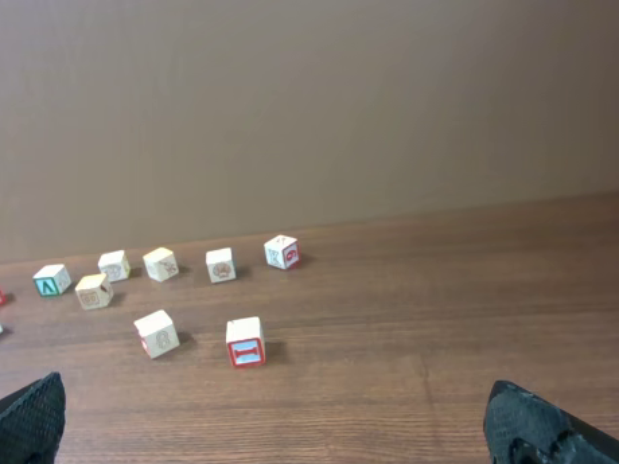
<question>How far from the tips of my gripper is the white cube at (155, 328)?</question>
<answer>The gap from the gripper tips to the white cube at (155, 328) is around 337 mm.</answer>
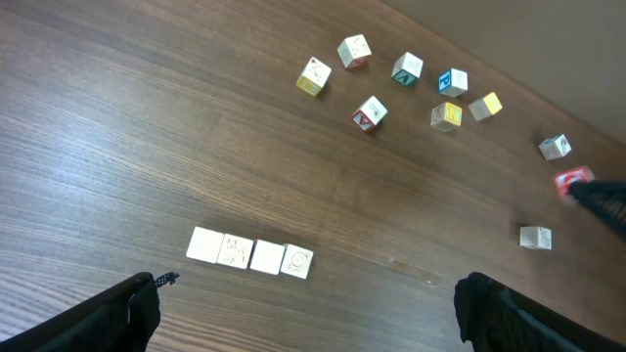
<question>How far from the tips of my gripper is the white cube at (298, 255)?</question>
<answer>The gap from the gripper tips to the white cube at (298, 255) is around 252 mm.</answer>
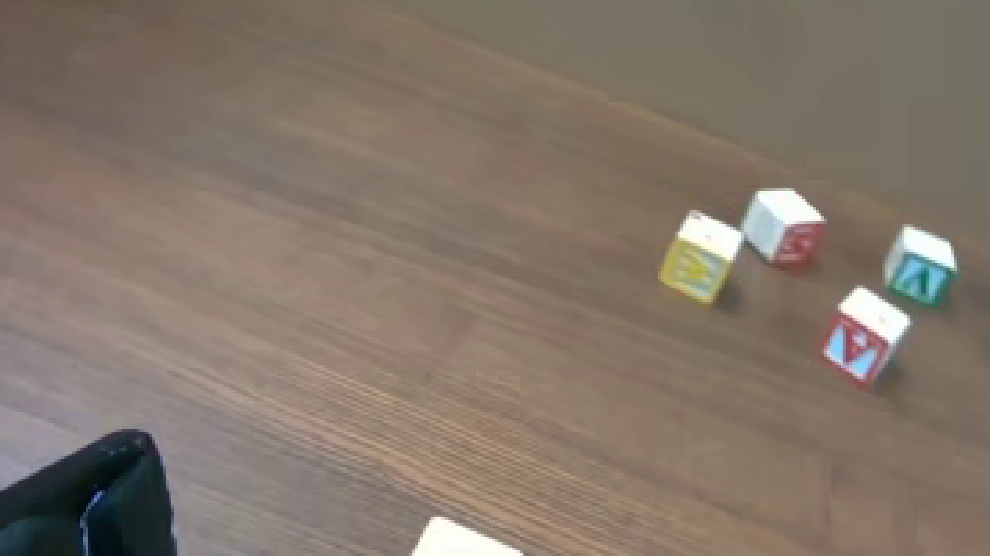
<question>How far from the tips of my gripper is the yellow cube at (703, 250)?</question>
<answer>The gap from the gripper tips to the yellow cube at (703, 250) is around 350 mm.</answer>
